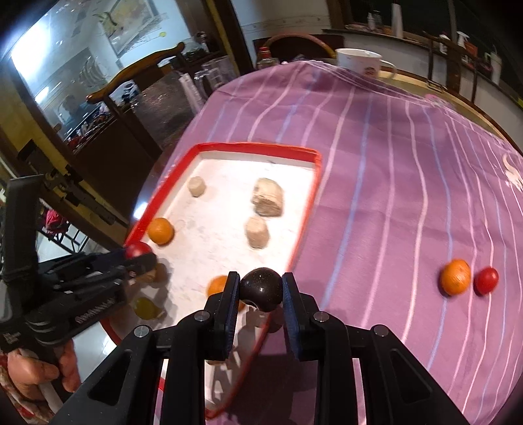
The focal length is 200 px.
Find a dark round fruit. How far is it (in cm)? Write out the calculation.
Location: (261, 288)
Edge pixels: (260, 267), (260, 310)
Span in the image = 310 - 267 = 43 px
Physical span ≈ 2.5 cm
Distance = focal length · physical span / span in the image = 200 · 2.5 / 43 = 11.6 cm
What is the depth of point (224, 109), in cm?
32.5
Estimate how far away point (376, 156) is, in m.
0.229
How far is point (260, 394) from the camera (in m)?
0.129
